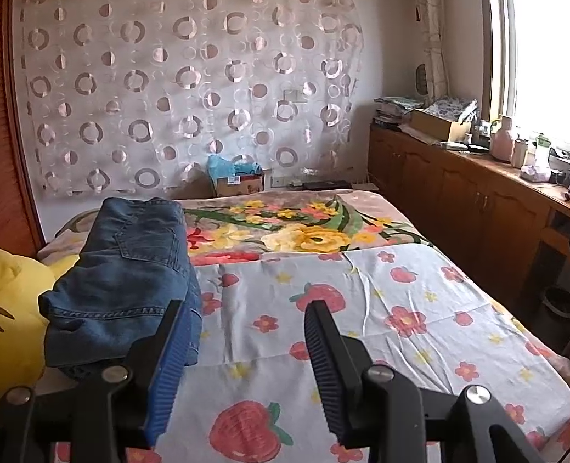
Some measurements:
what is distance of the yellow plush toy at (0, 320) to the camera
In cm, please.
Roughly 45.0 cm.
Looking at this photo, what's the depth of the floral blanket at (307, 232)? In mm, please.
Roughly 1307 mm.
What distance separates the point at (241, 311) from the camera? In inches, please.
Roughly 18.5 in.
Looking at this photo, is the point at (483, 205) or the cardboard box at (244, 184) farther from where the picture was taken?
The cardboard box at (244, 184).
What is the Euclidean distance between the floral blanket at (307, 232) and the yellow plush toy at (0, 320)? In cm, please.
Roughly 107.0 cm.
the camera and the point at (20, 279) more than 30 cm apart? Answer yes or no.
Yes.
